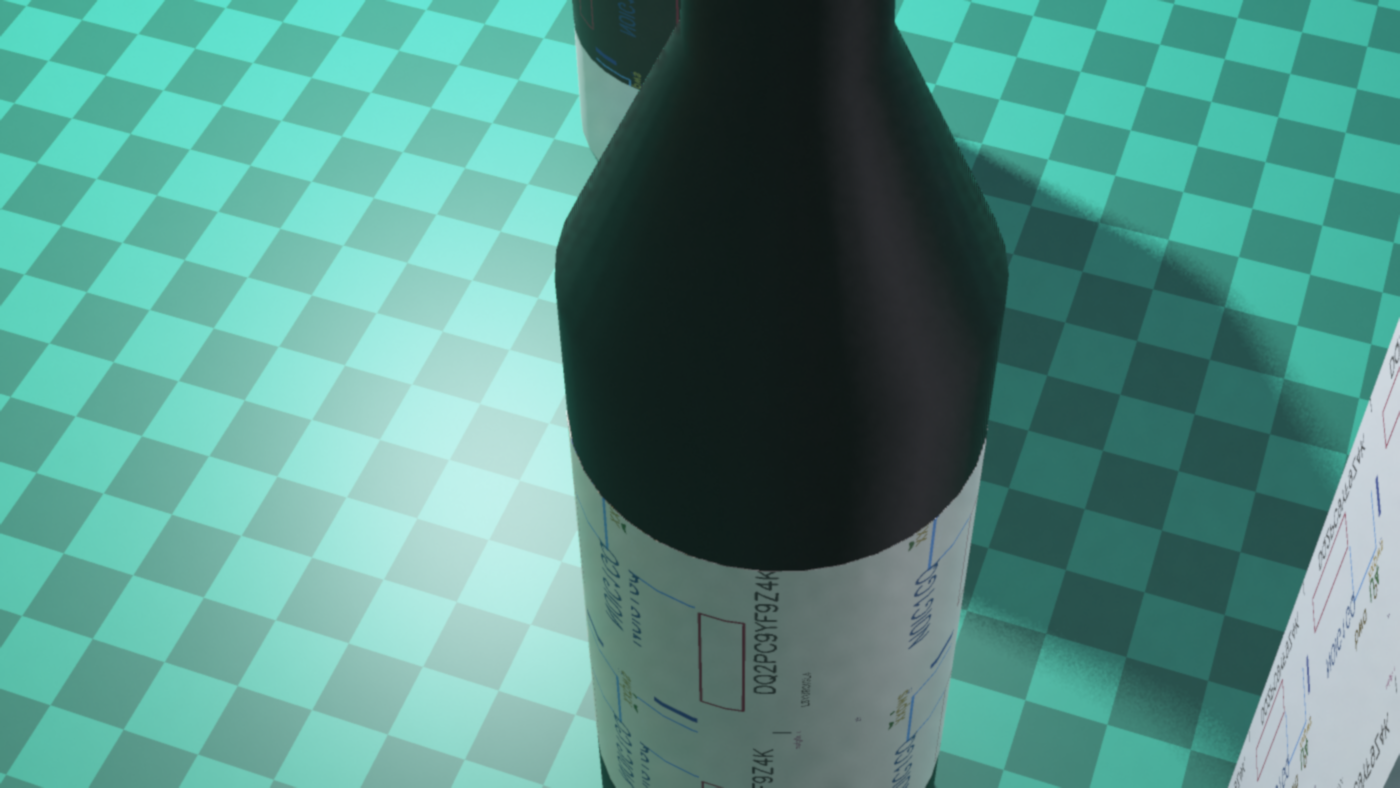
Between the surface at column 624, row 178 and the surface at column 1079, row 624, the greater distance from the camera belongs to the surface at column 1079, row 624.
Subtracting the depth of the surface at column 1310, row 583 from that of the surface at column 548, row 374 gives 0.206 m.
Relative to the camera, the surface at column 977, row 285 sits at a depth of 0.345 m.
The camera sees the surface at column 624, row 127 at a depth of 0.339 m.
The actual distance between the surface at column 624, row 127 and the surface at column 624, row 178 is close to 0.009 m.
